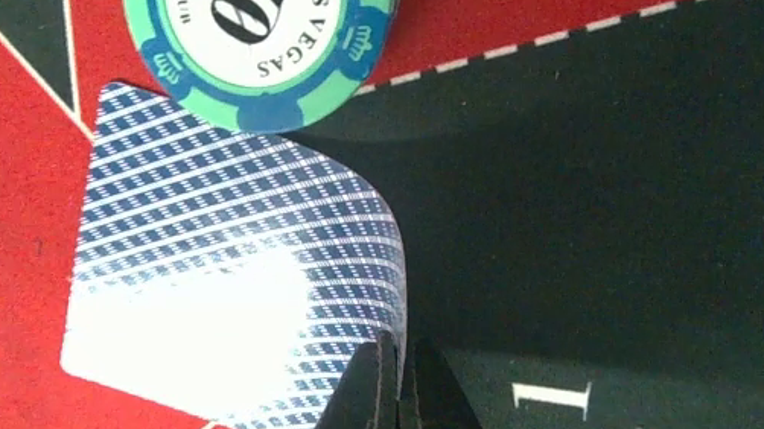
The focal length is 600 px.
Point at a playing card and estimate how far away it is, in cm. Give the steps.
Position in the image: (226, 254)
Endpoints: (81, 222), (404, 337)
Apparent size = √((404 - 81)² + (337 - 222)²) = 343 px
Actual size ≈ 6.4 cm
Depth = focal length · actual size / apparent size = 600 · 6.4 / 343 = 11.2 cm
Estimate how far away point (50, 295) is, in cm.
12.0
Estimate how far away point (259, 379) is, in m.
0.111
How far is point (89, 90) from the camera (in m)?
0.107
